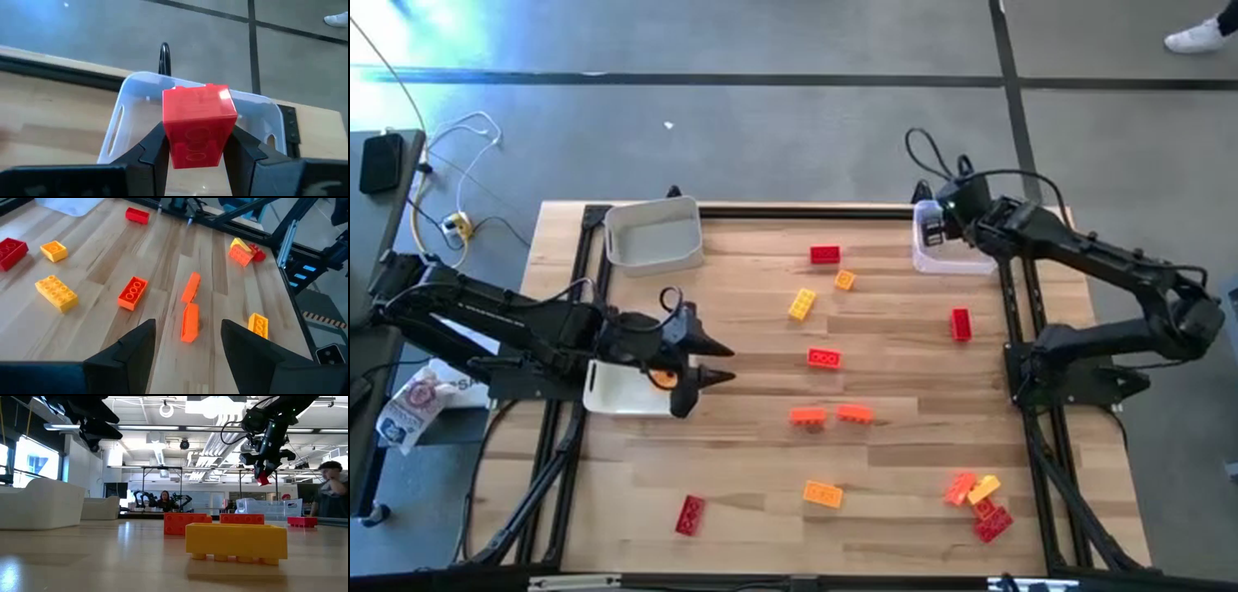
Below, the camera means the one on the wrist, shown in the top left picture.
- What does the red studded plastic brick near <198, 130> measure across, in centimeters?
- 3.0 cm.
